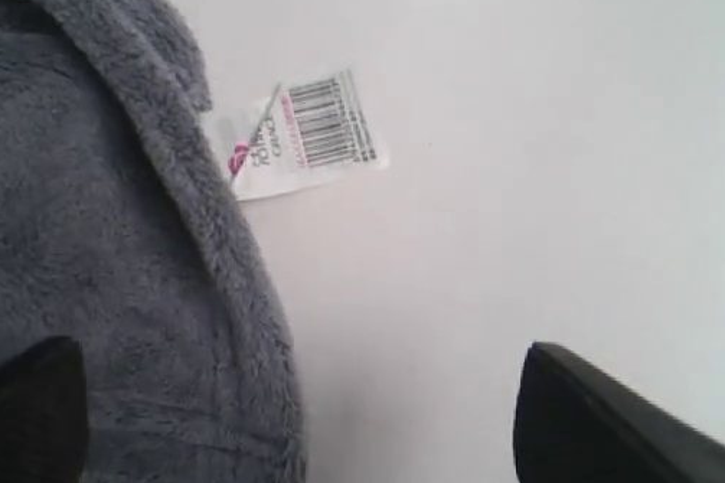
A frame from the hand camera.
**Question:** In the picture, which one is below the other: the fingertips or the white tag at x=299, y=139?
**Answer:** the fingertips

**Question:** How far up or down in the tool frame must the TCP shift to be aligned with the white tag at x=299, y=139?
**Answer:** 1.2 in up

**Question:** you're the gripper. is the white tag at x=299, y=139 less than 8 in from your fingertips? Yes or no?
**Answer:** yes

